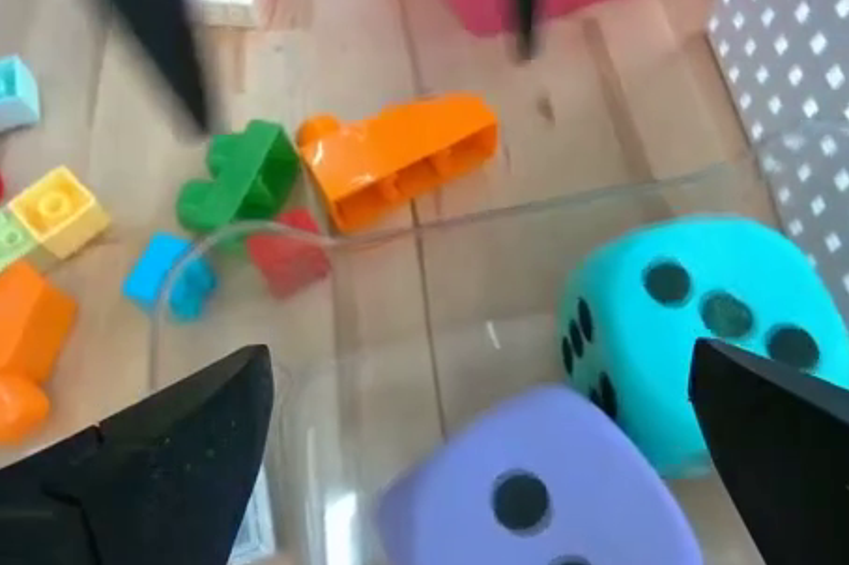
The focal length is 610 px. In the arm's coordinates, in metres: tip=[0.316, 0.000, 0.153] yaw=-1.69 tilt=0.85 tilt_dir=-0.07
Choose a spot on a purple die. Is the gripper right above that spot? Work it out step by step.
Purple die: at (530, 521)
Spot straight below the gripper: (491, 468)
Gap right in the picture ~ 0.010 m
Gap up in the picture ~ -0.015 m
Picture right, in the arm's axes = (cos(yaw), sin(yaw)) = (cos(-1.69), sin(-1.69)) = (-0.119, -0.993)
Picture up, in the arm's axes = (-sin(yaw), cos(yaw)) = (0.993, -0.119)
Move = gap right * picture right + gap up * picture up = 0.010 * (-0.119, -0.993) + (-0.015) * (0.993, -0.119) = (-0.016, -0.008) m
Goal = tip + move = (0.316, 0.000) + (-0.016, -0.008) = (0.300, -0.008) m
Length of the move = sqrt((-0.016)**2 + (-0.008)**2) = 0.018 m
Lined up (within 0.02 m)? 0.018 < 0.02, so yes
